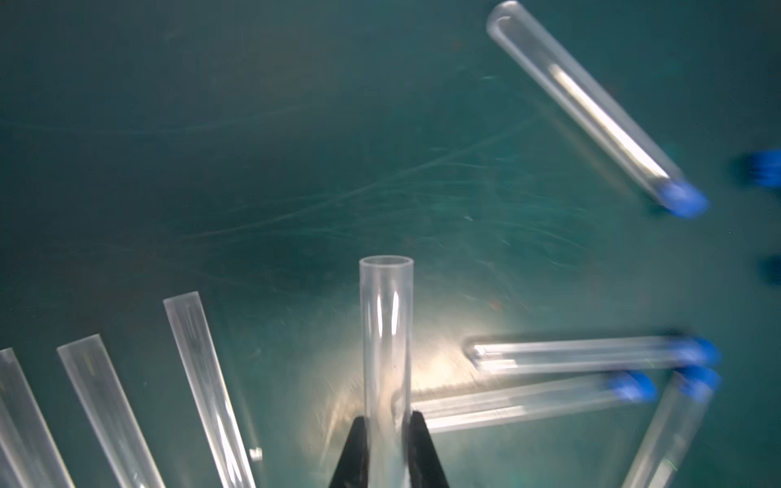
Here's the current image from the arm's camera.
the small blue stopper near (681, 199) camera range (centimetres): 17
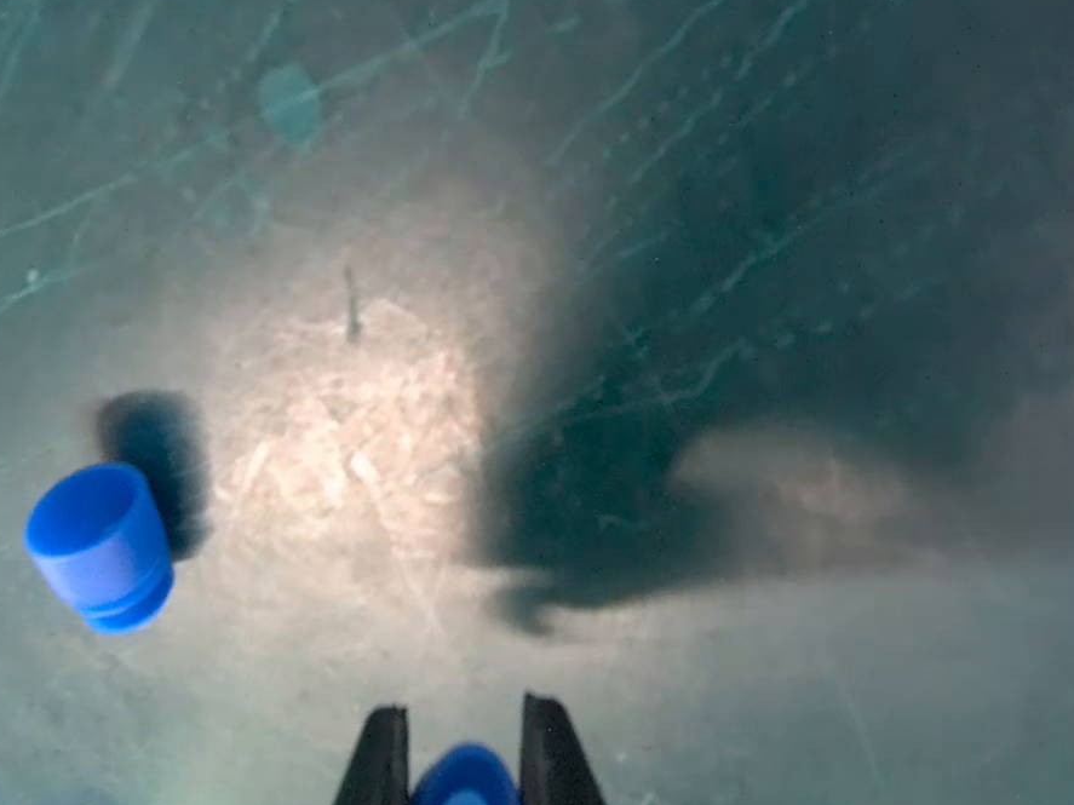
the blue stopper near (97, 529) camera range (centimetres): 10
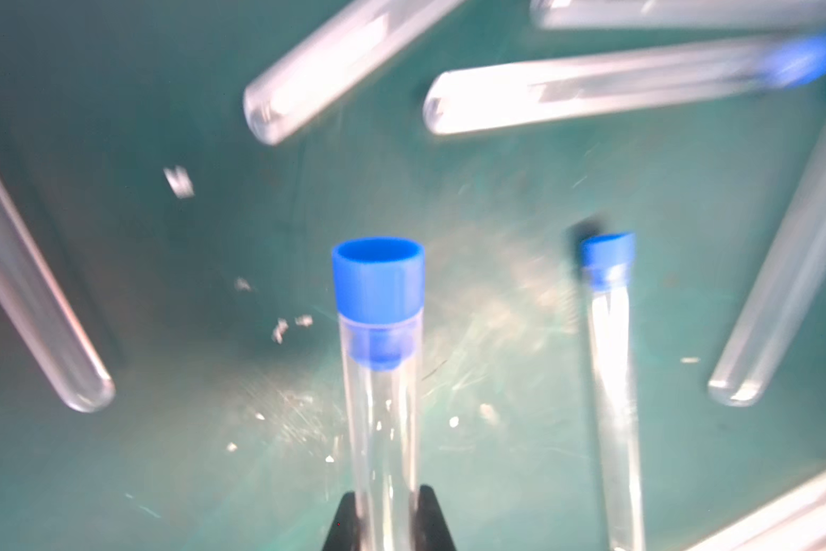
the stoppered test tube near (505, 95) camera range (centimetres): 13
